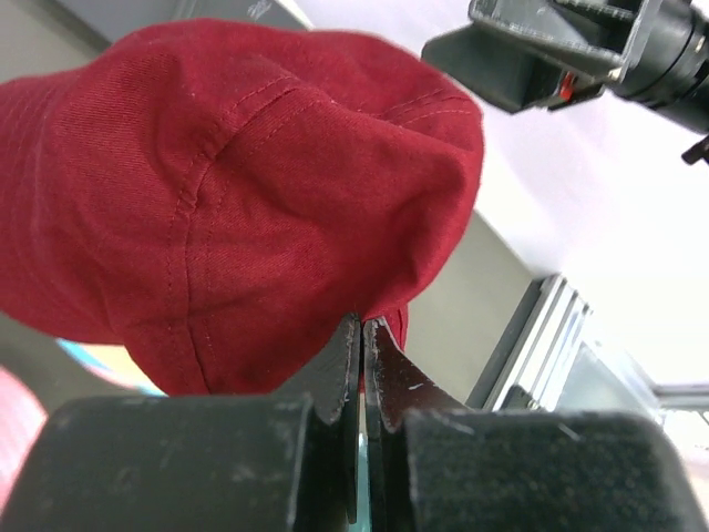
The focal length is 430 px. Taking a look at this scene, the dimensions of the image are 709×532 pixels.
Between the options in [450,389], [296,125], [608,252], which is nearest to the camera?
[296,125]

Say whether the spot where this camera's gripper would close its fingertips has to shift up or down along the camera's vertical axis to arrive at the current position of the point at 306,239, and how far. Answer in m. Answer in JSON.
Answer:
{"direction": "up", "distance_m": 0.028}

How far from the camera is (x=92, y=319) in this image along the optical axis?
153mm

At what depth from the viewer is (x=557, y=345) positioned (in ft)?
2.17

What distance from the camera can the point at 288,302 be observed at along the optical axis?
14.1 cm

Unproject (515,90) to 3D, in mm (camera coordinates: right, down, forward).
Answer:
(108, -122, 298)

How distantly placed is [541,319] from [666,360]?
9.42 inches

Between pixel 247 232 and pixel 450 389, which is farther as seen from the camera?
pixel 450 389

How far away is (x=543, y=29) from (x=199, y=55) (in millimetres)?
173

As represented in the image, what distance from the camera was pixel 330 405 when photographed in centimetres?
7.3

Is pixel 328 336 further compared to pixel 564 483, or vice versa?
pixel 328 336

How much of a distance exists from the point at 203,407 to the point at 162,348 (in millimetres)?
120

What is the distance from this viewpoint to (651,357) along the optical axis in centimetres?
71.1

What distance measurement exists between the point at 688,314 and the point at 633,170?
251 mm

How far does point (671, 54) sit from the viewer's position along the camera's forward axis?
0.25 metres

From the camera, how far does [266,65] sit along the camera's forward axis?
134mm

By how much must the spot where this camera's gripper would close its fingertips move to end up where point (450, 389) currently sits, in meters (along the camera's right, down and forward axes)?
(0.114, 0.138, 0.403)

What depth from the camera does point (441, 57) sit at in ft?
0.93

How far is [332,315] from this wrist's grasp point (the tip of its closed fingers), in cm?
1.2

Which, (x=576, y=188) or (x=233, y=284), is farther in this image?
(x=576, y=188)

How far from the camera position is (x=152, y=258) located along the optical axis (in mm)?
132

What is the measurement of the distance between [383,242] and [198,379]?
0.08 meters

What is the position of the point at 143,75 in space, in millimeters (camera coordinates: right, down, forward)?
(-64, -56, 127)

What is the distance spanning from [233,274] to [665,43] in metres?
0.27

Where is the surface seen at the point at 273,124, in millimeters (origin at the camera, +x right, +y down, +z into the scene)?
(-25, -41, 126)

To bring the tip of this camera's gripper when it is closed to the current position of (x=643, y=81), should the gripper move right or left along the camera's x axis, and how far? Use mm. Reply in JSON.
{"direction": "right", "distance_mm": 171}

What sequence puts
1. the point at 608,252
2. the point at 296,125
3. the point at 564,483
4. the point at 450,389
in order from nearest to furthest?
1. the point at 564,483
2. the point at 296,125
3. the point at 450,389
4. the point at 608,252
